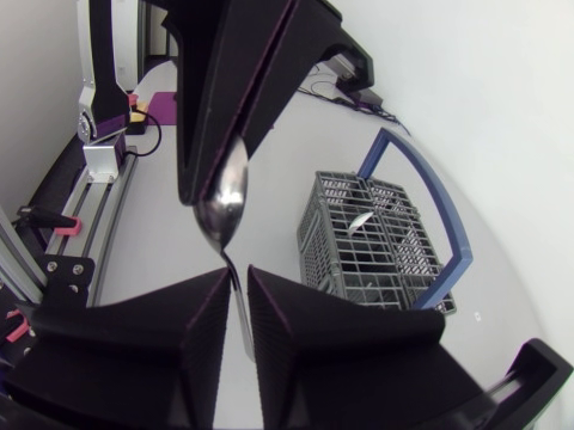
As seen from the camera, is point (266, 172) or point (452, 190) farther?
point (452, 190)

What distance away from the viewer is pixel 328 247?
28.2 cm

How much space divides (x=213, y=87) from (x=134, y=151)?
0.480 metres

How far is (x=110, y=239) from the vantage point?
0.328 m

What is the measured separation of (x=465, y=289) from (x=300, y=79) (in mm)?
542

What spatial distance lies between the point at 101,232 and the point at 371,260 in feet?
1.120

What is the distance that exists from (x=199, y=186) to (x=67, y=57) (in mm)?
2205

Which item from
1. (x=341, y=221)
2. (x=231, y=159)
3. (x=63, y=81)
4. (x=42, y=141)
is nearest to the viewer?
(x=231, y=159)

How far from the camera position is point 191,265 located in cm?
35.4

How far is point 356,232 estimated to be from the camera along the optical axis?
1.008 ft

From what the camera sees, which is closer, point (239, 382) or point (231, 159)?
point (231, 159)

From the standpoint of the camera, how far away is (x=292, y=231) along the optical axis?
44.7 centimetres

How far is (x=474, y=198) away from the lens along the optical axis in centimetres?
68.4

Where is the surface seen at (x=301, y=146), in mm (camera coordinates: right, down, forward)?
(40, -169, 659)

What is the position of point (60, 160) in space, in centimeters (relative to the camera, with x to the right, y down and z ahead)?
(-158.8, -37.6, 140.6)

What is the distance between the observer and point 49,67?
1064mm

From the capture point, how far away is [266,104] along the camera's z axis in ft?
0.252

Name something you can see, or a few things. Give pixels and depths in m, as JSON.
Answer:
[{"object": "spoon", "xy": [227, 200], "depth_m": 0.075}]
